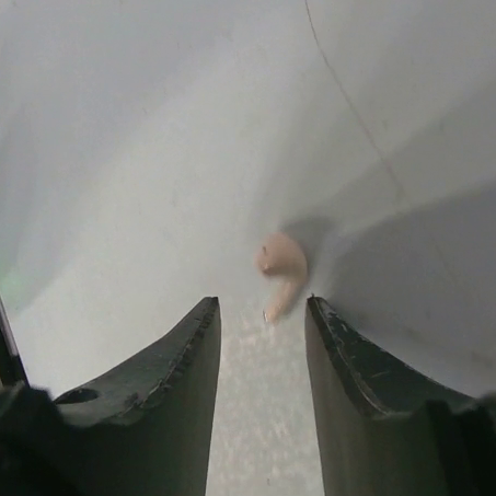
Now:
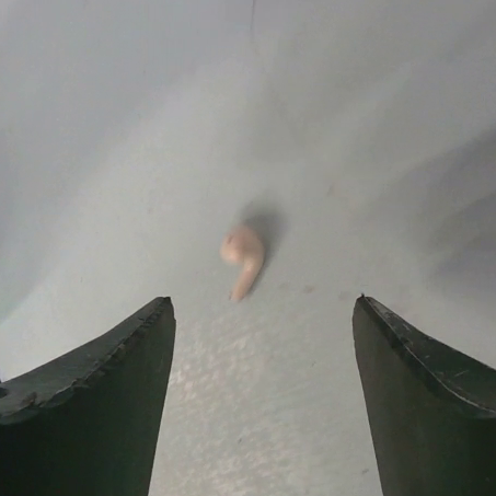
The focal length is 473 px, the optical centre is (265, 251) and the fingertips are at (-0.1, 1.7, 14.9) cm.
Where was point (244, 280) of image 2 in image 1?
[281, 298]
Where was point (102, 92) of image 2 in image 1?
[123, 56]
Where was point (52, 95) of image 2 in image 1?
[72, 60]
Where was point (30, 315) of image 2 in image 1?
[52, 305]
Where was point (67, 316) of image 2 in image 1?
[88, 310]
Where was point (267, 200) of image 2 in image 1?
[310, 204]
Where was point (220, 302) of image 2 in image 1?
[252, 319]
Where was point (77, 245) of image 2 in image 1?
[98, 234]
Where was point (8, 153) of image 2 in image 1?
[29, 126]
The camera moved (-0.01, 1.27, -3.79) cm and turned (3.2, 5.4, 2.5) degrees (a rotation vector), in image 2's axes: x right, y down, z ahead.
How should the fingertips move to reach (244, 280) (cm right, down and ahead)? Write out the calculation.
Same point in image 1: (281, 298)
Lens distortion: small
Corrected for the turn = (281, 298) rotated by (-3.2, -5.4, -2.5) degrees = (239, 325)
Parallax in y = 325 - 280 = 45 px
Pixels from centre = 325 - 251 = 74 px
Depth = (focal length * move down - pixels from centre * move ahead) / parallax = (473 * 1.27 - 74 * (-3.79)) / 45 = (600.71 - (-280.46)) / 45 = 881.17 / 45 = 19.6 cm
Right of the camera = (x - centre x) * depth / focal length = (244 - 265) * 19.6 / 473 = -0.9 cm
Down from the camera = (y - centre y) * depth / focal length = (280 - 251) * 19.6 / 473 = 1.2 cm
Offset = (right, down, depth) - fingertips = (-0.9, 1.2, 19.6) - (-0.1, 1.7, 14.9) = (-0.8, -0.5, 4.7) cm
Between the fingers? no
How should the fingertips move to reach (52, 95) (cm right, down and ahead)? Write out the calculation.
Same point in image 1: (72, 60)
Lens distortion: small
Corrected for the turn = (72, 60) rotated by (-3.2, -5.4, -2.5) degrees = (15, 92)
Parallax in x = 15 - 52 = -37 px
Pixels from centre = 15 - 265 = -250 px
Depth = (focal length * move right - pixels from centre * move ahead) / parallax = (473 * (-0.01) - (-250) * (-3.79)) / (-37) = (-4.73 - 947.5) / (-37) = -952.23 / (-37) = 25.7 cm
Right of the camera ~ -11.8 cm
Down from the camera ~ -8.6 cm
Offset = (right, down, depth) - fingertips = (-11.8, -8.6, 25.7) - (-0.1, 1.7, 14.9) = (-11.7, -10.3, 10.8) cm
Between the fingers? no
